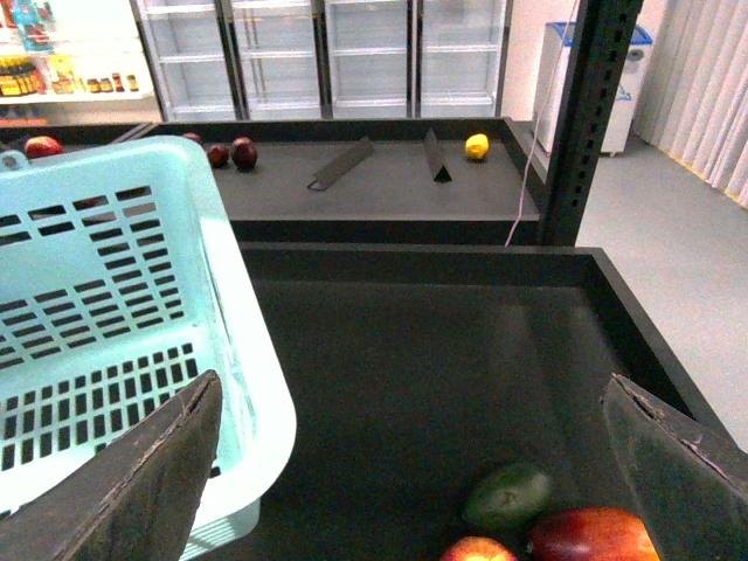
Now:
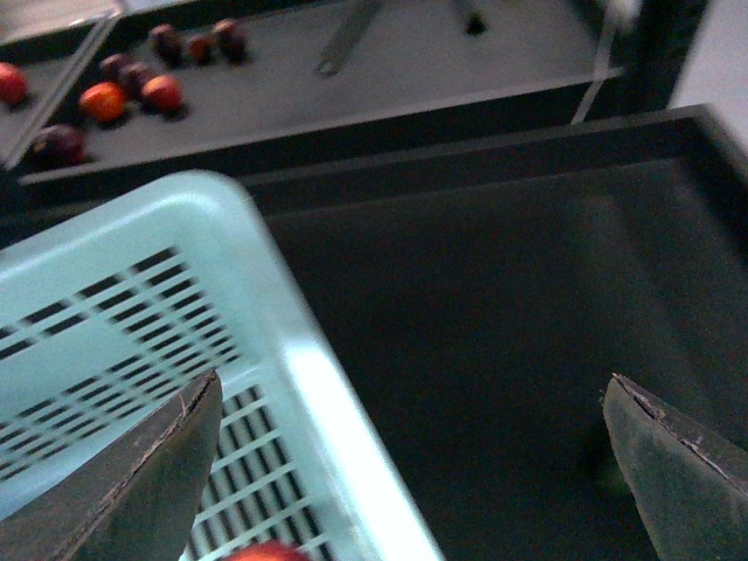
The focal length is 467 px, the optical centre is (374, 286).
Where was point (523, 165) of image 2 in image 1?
[455, 272]
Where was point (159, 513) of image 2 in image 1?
on the gripper
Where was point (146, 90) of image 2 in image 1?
hidden
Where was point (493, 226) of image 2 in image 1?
[422, 315]
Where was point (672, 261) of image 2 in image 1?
[564, 361]
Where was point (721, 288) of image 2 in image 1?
[601, 386]
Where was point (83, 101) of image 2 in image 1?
hidden
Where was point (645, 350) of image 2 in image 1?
[529, 424]
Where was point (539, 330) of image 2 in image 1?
[442, 397]
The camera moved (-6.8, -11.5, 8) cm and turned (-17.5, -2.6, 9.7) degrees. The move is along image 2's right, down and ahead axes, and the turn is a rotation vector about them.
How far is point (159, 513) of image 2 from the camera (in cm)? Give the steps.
Same point in image 1: it moves with the camera, so can't triangulate
Estimated depth ≈ 7.5 cm
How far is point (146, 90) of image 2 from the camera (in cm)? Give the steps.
Same point in image 1: hidden, so can't triangulate
Estimated depth ≈ 100.9 cm
